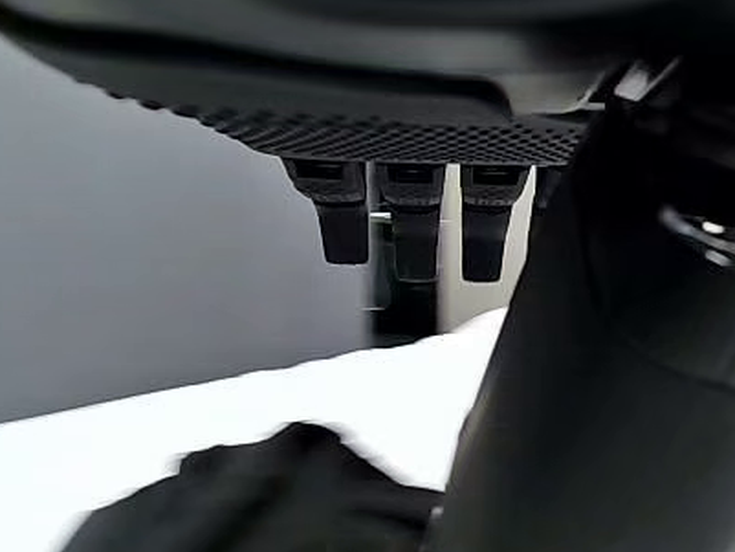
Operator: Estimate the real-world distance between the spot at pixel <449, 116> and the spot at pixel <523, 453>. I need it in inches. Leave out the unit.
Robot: 1.8
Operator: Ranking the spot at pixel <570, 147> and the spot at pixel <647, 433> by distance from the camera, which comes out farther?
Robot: spot at pixel <570, 147>
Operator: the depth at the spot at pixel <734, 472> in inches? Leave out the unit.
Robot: 2.3
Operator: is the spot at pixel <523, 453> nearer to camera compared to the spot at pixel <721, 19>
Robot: no
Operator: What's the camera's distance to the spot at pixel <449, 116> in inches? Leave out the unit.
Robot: 2.8
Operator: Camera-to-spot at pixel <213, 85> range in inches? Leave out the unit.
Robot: 2.7
